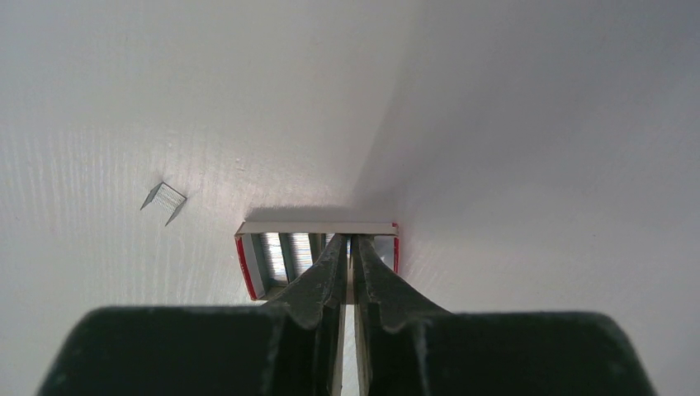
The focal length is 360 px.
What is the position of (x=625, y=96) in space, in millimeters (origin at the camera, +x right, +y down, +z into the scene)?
(88, -33, 114)

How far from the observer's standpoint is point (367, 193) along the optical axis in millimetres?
141

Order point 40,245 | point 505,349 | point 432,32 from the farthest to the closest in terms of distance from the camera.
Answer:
point 40,245 > point 432,32 > point 505,349

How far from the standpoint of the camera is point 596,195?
13.1cm

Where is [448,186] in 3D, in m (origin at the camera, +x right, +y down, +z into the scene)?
(0.036, -0.004, 0.136)

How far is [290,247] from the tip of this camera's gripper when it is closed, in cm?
2.6

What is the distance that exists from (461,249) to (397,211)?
3.2 centimetres

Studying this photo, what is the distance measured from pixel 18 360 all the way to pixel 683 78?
37.3 cm

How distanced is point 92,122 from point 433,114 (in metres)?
0.134

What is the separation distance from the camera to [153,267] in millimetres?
175

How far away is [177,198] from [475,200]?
125mm

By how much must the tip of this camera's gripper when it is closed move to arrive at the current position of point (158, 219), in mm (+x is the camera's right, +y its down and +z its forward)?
(-87, -7, 11)

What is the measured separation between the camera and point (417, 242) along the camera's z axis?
15.0cm

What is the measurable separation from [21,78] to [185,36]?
0.072 meters

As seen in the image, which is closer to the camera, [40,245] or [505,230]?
[505,230]

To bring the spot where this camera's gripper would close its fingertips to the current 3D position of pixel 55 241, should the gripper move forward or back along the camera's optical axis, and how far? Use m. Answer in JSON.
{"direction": "forward", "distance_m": 0.026}

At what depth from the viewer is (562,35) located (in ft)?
0.353

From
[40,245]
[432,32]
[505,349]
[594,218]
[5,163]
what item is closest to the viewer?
[505,349]

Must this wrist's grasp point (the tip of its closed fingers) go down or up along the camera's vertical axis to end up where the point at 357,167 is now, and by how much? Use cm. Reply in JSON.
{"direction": "up", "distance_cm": 2.9}

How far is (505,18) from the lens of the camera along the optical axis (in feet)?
0.352

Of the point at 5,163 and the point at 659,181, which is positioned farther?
the point at 5,163

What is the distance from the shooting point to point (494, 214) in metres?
0.139

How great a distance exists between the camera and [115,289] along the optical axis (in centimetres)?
18.7

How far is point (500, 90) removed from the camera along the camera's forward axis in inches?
4.61

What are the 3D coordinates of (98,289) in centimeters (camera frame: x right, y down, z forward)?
(-13.7, 4.9, 18.8)

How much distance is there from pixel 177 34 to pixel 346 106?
0.205 ft

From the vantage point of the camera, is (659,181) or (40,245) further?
(40,245)
